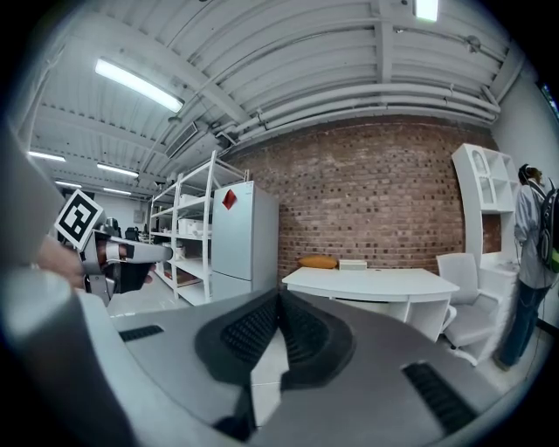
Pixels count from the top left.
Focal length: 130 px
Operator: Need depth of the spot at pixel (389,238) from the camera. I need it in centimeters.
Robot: Approximately 110.7cm.
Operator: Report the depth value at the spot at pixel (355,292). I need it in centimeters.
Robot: Approximately 71.0cm.
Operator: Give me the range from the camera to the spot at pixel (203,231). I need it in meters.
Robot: Approximately 1.273m.
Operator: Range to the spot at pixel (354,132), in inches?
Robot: Approximately 52.3in.
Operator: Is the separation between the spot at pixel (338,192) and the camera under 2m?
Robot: Yep.
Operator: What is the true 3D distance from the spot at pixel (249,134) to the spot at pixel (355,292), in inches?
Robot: Approximately 88.2in.
